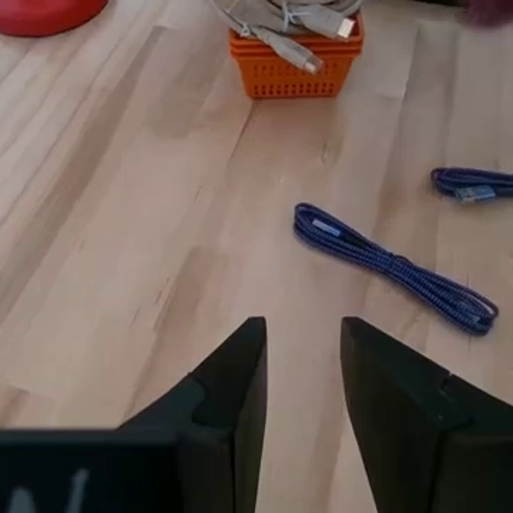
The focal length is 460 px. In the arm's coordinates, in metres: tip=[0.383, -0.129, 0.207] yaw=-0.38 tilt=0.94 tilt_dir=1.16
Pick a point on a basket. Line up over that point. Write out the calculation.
Basket: pixel (294, 86)
Spot straight below the gripper: (270, 480)
Offset right in the image ≈ 0.023 m
Offset up in the image ≈ 0.328 m
Image right, in the arm's axes = (cos(yaw), sin(yaw)) = (cos(-0.38), sin(-0.38)) = (0.929, -0.371)
Image up, in the arm's axes = (-sin(yaw), cos(yaw)) = (0.371, 0.929)
Move = offset right * image right + offset up * image up = 0.023 * (0.929, -0.371) + 0.328 * (0.371, 0.929) = (0.143, 0.296) m
Goal = tip + move = (0.383, -0.129) + (0.143, 0.296) = (0.526, 0.167) m
Length of the move = sqrt(0.143^2 + 0.296^2) = 0.329 m
Already lined up (within 0.02 m)? 0.329 >= 0.02, so no
